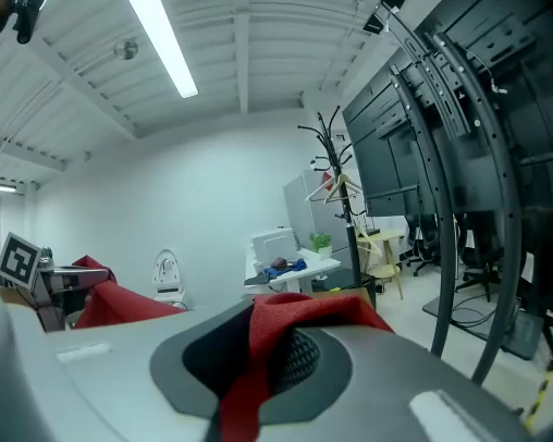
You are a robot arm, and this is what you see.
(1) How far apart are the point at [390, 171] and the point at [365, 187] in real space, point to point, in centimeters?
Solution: approx. 21.2 cm
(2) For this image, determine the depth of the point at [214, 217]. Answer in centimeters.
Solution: approx. 189.1 cm
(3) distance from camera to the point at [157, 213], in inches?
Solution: approx. 69.5 in
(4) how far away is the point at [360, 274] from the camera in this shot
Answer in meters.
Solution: approx. 0.961 m
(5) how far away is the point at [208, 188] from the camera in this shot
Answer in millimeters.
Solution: approx. 1891 mm
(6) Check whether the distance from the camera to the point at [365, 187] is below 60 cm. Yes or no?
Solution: no
